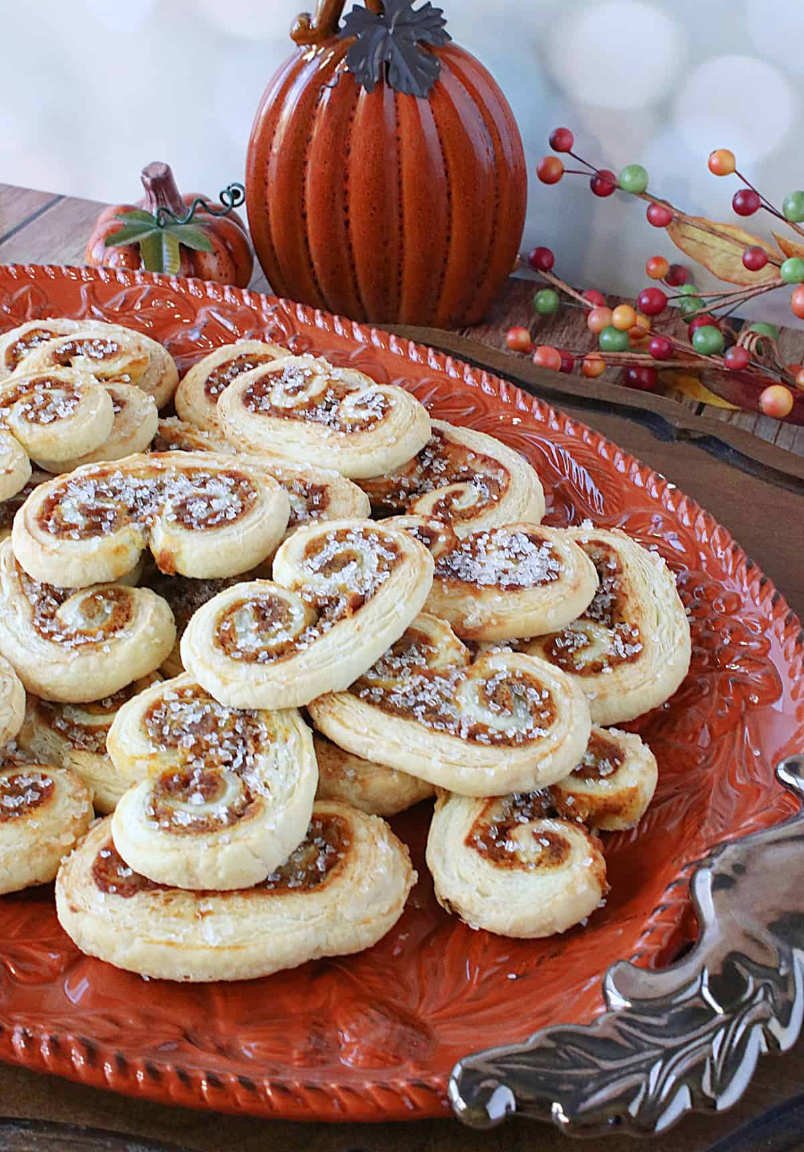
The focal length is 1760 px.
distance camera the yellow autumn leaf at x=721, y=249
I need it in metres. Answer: 0.660
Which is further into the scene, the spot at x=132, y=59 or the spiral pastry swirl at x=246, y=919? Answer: spot at x=132, y=59
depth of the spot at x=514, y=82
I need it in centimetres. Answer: 68.5
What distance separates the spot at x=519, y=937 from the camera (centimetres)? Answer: 44.0
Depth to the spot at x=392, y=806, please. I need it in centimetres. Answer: 46.2
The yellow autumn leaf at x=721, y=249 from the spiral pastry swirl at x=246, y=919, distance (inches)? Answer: 13.7
